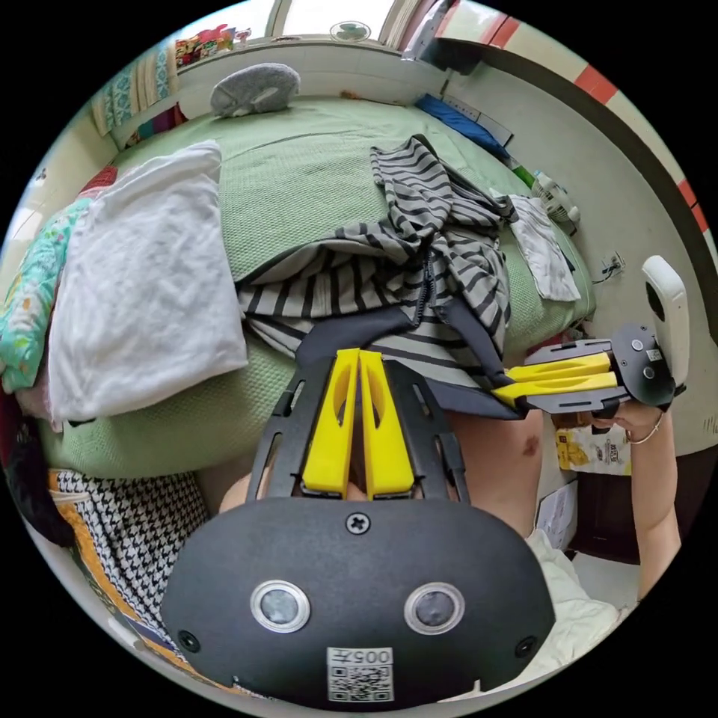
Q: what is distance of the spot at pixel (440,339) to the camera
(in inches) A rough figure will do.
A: 13 in
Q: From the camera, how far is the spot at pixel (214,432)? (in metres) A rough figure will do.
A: 0.28 m
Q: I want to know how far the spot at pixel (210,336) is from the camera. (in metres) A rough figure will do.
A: 0.23 m
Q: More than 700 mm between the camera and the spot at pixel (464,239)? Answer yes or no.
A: no
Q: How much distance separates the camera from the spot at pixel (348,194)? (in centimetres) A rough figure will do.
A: 39 cm
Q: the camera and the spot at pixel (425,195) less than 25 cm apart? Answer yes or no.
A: no
